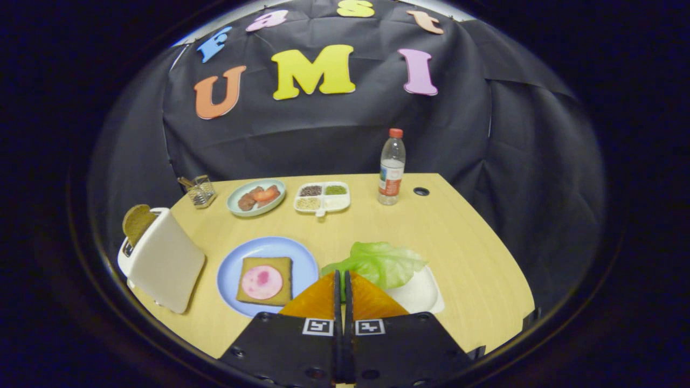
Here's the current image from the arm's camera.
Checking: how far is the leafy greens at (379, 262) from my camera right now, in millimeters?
158mm
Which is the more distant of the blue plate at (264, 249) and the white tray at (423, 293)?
The blue plate
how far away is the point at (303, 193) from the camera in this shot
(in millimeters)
538mm
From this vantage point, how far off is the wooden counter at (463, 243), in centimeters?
33.5cm
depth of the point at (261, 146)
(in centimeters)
70.0cm
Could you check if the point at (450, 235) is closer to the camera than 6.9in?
No
